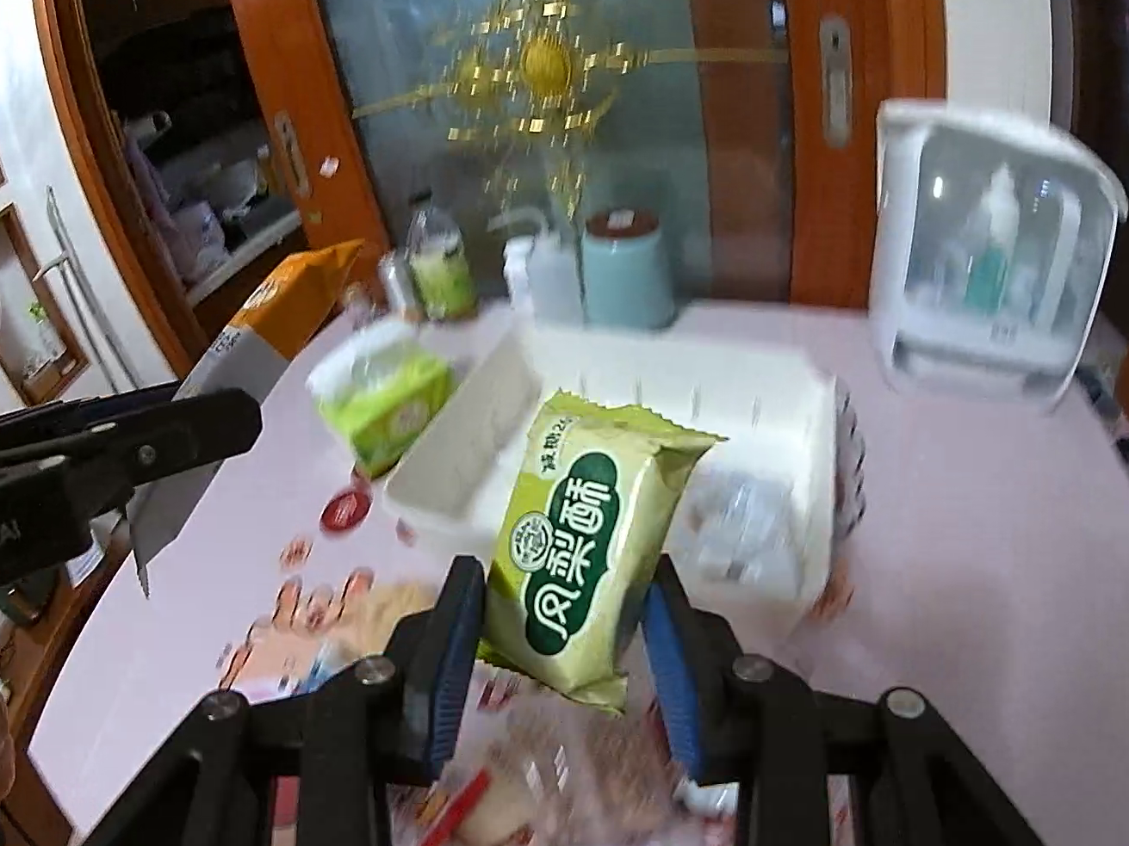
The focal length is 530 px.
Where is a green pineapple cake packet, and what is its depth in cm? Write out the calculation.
Location: (604, 474)
Edges: (535, 677), (637, 406)
Size in the image = √((637 − 535)² + (677 − 406)²) = 290 px
Physical size ≈ 6.4 cm
Depth = focal length × physical size / size in the image = 530 × 6.4 / 290 = 11.7 cm
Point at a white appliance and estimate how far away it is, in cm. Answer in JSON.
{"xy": [987, 295], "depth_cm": 38.8}
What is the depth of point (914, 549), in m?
0.355
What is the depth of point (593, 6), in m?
0.473
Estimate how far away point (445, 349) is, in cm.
69.3
